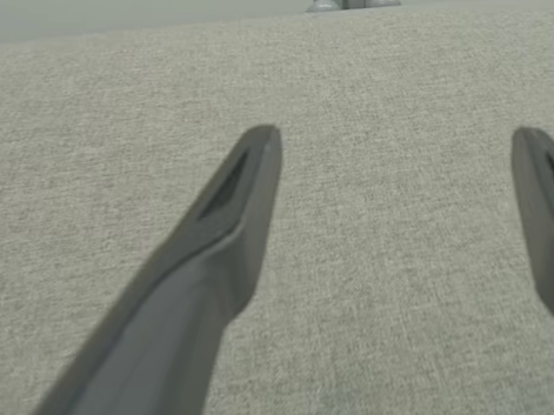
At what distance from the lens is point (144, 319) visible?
74mm

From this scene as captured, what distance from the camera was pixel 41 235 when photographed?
0.673 ft

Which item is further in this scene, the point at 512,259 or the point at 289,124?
the point at 289,124

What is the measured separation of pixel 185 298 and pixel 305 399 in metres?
0.087

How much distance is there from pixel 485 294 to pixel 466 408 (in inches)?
1.36

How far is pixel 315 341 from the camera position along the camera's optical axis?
164mm

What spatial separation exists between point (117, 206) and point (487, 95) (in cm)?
15.3

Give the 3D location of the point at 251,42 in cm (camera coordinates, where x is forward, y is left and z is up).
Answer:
(30.1, 1.4, 8.7)

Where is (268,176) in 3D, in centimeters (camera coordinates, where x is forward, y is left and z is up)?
(9.7, 0.1, 0.5)

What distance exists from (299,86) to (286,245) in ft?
0.307

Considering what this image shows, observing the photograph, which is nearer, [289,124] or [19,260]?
[19,260]

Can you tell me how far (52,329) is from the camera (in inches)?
7.06

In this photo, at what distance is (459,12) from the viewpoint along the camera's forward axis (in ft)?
1.030

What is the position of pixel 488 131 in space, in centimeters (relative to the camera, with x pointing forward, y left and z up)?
(21.7, -8.4, 3.0)

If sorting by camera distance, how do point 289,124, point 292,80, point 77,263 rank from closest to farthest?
point 77,263, point 289,124, point 292,80

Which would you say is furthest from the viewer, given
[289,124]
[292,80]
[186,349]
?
[292,80]

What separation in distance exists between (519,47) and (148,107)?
17.9 centimetres

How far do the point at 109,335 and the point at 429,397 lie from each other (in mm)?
101

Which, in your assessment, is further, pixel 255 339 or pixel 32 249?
pixel 32 249

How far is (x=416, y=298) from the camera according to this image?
169 millimetres

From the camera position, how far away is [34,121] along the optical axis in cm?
25.5

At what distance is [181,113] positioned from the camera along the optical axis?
9.74 inches

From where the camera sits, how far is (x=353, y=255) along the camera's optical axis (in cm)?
18.3
